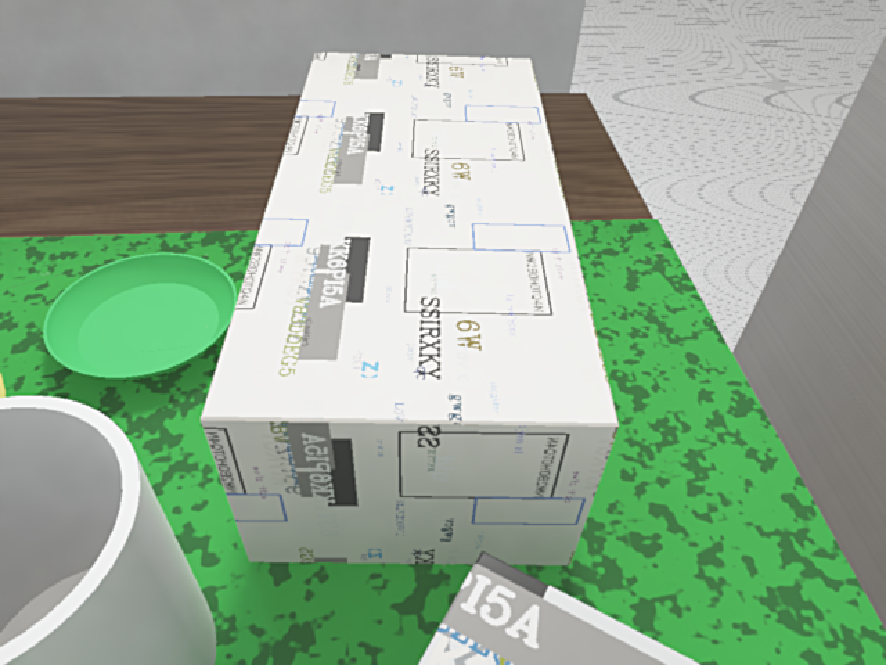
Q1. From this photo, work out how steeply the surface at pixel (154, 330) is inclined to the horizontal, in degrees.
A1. Approximately 0 degrees

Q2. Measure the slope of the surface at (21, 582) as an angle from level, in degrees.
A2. Approximately 90 degrees

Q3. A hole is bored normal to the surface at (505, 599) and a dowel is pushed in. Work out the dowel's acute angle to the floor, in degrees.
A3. Approximately 90 degrees

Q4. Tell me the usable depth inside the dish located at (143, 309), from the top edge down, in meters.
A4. Approximately 0.011 m

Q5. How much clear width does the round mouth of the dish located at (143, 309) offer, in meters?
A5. Approximately 0.084 m

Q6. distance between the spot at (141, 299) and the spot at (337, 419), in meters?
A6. Approximately 0.199 m

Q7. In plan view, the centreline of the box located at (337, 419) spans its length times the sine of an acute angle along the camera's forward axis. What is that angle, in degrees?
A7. Approximately 90 degrees

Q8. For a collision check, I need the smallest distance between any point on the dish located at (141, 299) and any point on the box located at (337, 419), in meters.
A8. Approximately 0.028 m

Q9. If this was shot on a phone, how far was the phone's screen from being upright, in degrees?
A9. Approximately 44 degrees

